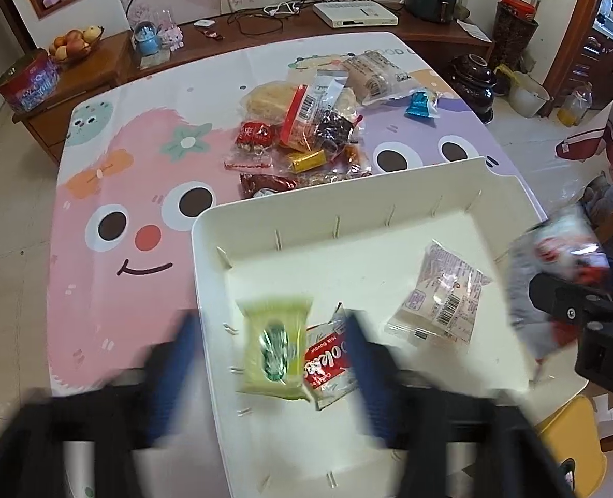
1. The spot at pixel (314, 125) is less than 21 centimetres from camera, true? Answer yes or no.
No.
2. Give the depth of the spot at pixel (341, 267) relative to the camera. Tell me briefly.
About 31.6 centimetres.
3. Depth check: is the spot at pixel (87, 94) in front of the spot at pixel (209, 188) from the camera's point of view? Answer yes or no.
No.
